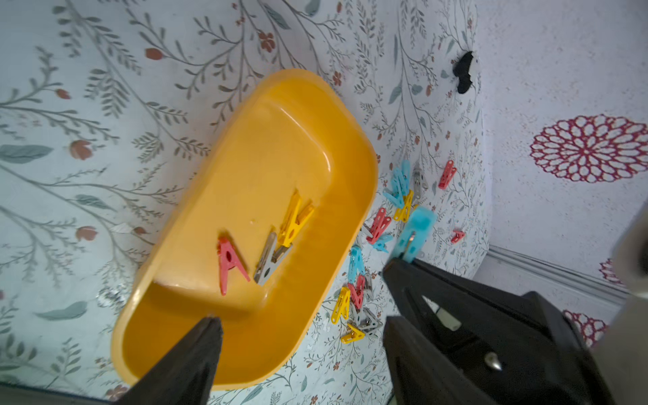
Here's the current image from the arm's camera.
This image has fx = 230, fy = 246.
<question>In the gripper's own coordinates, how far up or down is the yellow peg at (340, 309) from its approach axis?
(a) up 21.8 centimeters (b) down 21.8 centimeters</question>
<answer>b</answer>
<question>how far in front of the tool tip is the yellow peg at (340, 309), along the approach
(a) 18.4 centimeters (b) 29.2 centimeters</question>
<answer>a</answer>
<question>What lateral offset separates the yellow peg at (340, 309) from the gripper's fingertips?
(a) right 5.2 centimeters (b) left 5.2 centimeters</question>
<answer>a</answer>
